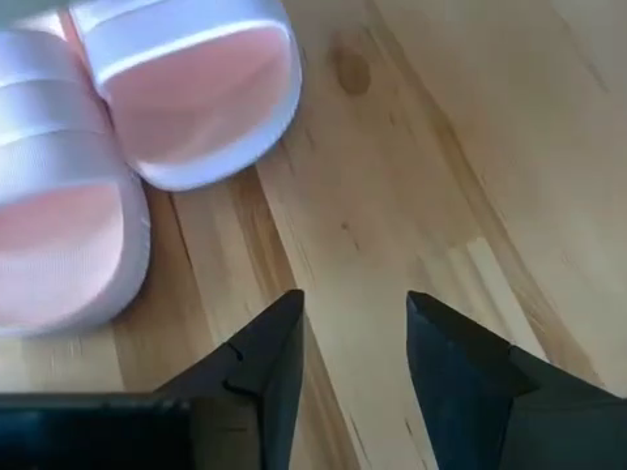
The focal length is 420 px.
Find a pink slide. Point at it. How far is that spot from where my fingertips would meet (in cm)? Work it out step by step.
Where the fingertips would meet: at (362, 312), depth ≈ 11.0 cm
Pink slide: at (1, 187), depth ≈ 15.7 cm
Forward = object depth - fingertip depth = 15.7 - 11.0 = 4.7 cm
Right of the fingertips ≈ -13.0 cm
Down from the fingertips ≈ -3.8 cm
Distance = √(forward² + right² + down²) = √(4.7² + (-13.0)² + (-3.8)²) = 14.3 cm
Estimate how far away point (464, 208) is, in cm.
20.2
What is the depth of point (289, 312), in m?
0.090
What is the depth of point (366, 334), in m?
0.188
